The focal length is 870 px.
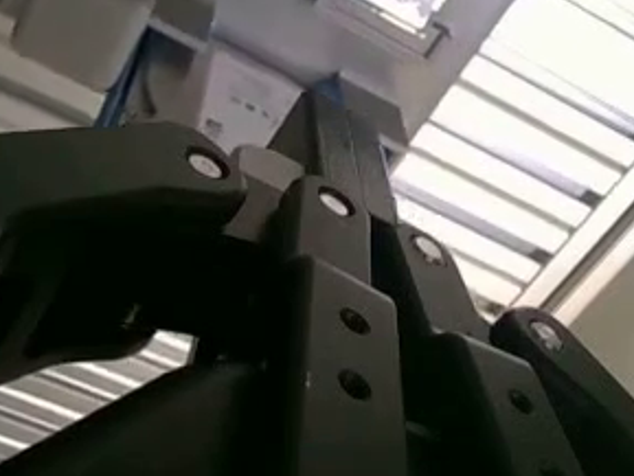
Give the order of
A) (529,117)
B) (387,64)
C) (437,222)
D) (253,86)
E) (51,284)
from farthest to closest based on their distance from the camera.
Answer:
1. (437,222)
2. (529,117)
3. (387,64)
4. (253,86)
5. (51,284)

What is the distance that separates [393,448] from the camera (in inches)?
3.08

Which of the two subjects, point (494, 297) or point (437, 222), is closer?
point (437, 222)

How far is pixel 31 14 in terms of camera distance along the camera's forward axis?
212 mm

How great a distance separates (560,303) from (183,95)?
9.68 inches

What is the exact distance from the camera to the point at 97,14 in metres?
0.21

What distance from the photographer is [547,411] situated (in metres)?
0.10

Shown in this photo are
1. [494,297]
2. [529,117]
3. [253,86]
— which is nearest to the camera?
[253,86]

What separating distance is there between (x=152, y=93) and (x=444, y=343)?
0.729 ft

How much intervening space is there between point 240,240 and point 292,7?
0.26 metres

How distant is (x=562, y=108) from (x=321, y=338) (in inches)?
13.12

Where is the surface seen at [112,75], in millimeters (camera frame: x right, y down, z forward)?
(-54, -43, 224)

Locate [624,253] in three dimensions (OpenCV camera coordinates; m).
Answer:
(0.154, 0.007, 0.441)

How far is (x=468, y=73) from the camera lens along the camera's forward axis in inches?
15.00

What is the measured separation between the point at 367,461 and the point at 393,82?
313 millimetres

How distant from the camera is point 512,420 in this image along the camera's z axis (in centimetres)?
8.9

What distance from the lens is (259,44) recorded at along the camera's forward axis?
0.36 m

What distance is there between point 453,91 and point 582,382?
0.29 meters

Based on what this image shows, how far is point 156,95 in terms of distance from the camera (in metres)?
0.30

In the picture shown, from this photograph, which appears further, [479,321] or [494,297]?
[494,297]

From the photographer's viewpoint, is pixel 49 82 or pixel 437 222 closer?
pixel 49 82

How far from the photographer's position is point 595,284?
0.45 metres

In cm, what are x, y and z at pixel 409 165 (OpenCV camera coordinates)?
(4.3, -3.5, 40.9)
